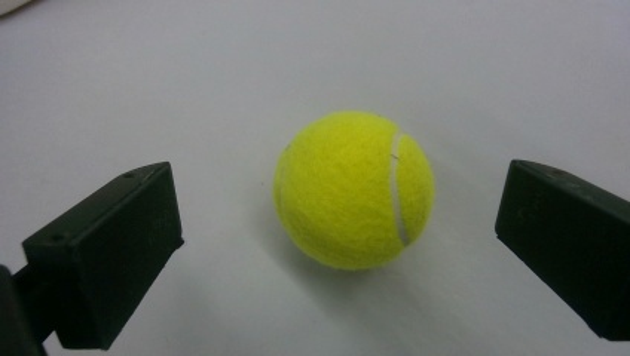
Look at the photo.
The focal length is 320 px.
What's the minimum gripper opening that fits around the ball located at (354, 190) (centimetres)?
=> ~6.1 cm.
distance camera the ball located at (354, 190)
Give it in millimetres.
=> ~111 mm.
